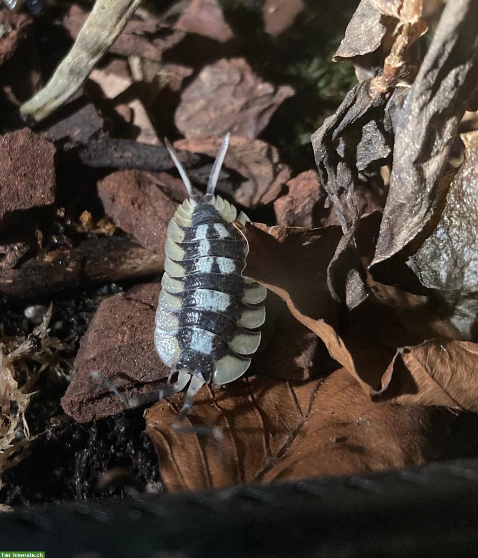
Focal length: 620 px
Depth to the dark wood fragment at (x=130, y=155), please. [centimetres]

7.5 centimetres

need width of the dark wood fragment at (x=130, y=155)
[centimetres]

0.3 centimetres

